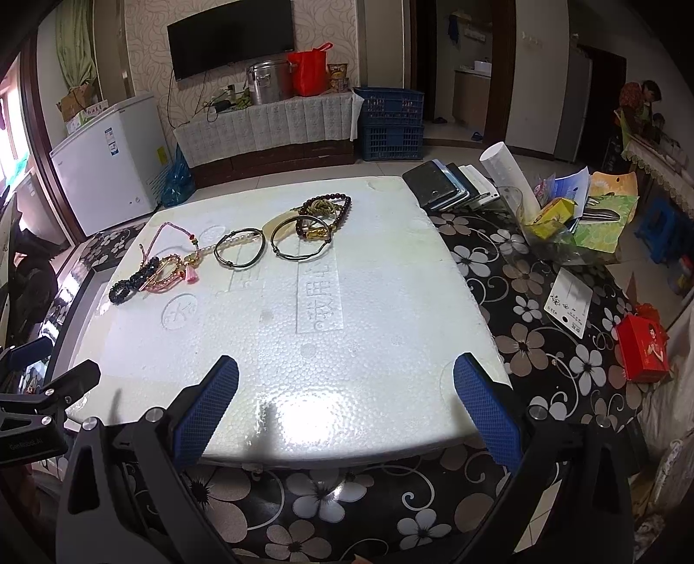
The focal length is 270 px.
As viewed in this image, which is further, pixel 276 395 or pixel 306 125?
pixel 306 125

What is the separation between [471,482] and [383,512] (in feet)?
0.25

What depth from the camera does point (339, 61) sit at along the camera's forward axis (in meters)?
1.40

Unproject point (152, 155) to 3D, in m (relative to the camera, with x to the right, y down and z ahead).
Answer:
(-1.319, -0.898, 1.330)

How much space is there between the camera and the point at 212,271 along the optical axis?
0.20 meters

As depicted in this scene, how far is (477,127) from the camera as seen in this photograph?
88.30 inches

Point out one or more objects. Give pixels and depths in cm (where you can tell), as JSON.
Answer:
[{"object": "white roll", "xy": [508, 169], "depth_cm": 30.9}, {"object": "red box", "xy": [642, 352]}, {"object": "blue bracelet", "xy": [130, 282]}, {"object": "flowered tablecloth", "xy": [542, 347], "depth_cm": 23.4}]

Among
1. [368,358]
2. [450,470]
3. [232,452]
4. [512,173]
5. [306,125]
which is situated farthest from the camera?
[306,125]

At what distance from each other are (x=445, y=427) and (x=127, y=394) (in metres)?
0.20

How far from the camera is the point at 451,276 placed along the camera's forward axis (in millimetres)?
188

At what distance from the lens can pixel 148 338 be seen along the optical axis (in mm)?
160

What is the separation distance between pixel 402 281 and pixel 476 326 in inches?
2.40

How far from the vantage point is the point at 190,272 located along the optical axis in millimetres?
199

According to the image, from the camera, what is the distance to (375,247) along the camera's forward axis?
213 mm

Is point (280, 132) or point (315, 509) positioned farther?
point (280, 132)

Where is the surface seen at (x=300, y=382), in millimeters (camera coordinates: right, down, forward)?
(-23, 54, 139)

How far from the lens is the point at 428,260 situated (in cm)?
20.0

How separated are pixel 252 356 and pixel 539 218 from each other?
395 millimetres
